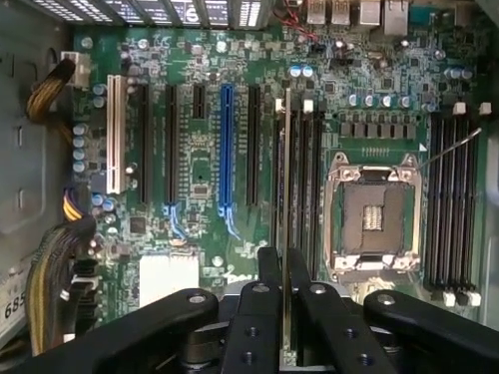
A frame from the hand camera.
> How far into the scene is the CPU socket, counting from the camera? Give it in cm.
Depth: 30.8 centimetres.
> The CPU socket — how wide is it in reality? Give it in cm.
I'd put it at 7.8 centimetres.
